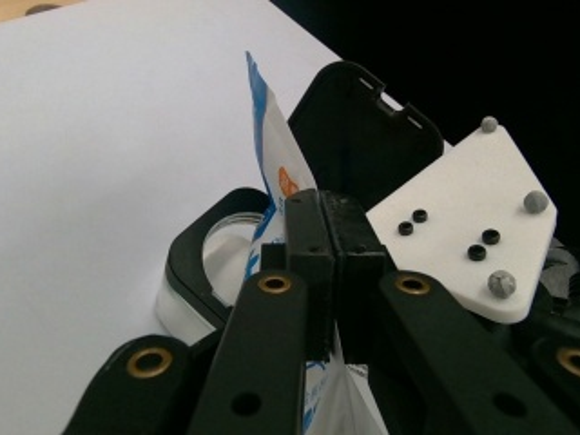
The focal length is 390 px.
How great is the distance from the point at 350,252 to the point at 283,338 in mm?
27

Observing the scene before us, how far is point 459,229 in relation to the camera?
0.11 m

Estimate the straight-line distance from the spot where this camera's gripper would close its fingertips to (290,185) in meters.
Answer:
0.03

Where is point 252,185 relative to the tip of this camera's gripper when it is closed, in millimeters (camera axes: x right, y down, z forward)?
(-38, -29, 218)

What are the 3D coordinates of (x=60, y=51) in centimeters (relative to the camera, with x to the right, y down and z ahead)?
(-19.6, -14.2, 32.9)

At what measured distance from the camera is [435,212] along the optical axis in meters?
0.12

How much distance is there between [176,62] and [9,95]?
5.70 inches

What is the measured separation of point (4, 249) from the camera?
23.4cm

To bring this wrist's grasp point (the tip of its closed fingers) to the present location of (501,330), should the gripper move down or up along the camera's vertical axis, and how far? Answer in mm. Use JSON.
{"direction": "down", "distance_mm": 26}

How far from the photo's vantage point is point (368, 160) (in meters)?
0.20

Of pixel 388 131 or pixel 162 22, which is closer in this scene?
pixel 388 131

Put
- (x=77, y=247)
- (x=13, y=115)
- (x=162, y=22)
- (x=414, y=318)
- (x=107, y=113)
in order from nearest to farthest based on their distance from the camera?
(x=414, y=318), (x=77, y=247), (x=13, y=115), (x=107, y=113), (x=162, y=22)

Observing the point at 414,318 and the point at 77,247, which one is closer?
the point at 414,318

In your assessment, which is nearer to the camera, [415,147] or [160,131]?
[415,147]

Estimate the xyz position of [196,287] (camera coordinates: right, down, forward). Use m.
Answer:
(-0.044, 0.032, 0.182)

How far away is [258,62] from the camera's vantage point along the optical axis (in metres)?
0.42

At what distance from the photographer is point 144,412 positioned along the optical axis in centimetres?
4.9

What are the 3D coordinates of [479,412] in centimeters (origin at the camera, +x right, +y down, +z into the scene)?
(2.3, 2.3, 4.7)

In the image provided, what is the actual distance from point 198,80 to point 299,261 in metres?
0.34

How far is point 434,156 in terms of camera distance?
0.19 meters

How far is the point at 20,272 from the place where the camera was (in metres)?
0.23

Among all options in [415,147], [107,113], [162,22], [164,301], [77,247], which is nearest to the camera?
[415,147]

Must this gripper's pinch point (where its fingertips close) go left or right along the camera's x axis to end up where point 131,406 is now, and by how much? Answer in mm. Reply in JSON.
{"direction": "left", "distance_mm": 27}

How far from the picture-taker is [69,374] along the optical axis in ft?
0.70

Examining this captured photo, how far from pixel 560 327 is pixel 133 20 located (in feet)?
1.39

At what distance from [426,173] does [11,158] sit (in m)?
0.27
